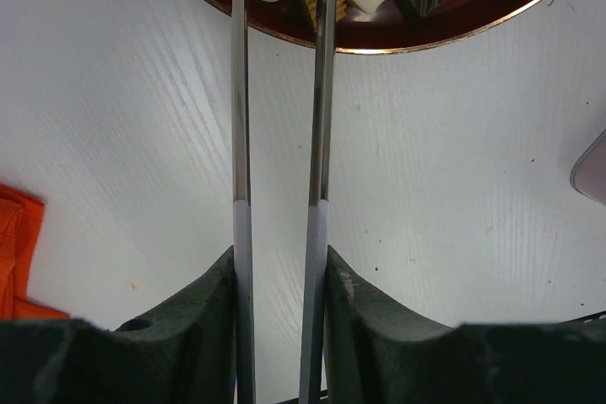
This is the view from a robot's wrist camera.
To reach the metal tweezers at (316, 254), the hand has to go right.
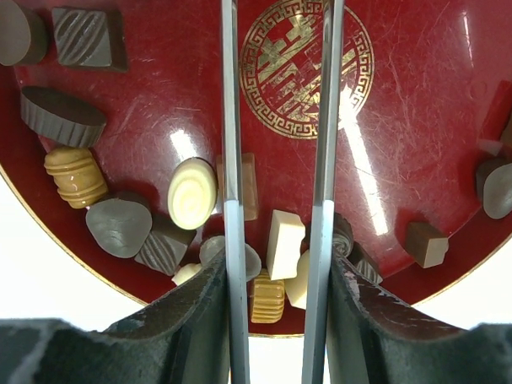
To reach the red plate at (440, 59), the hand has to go right.
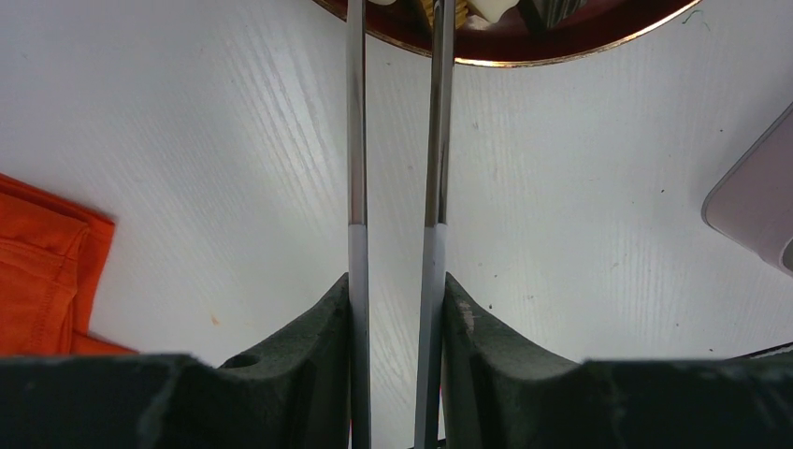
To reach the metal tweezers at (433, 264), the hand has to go right.
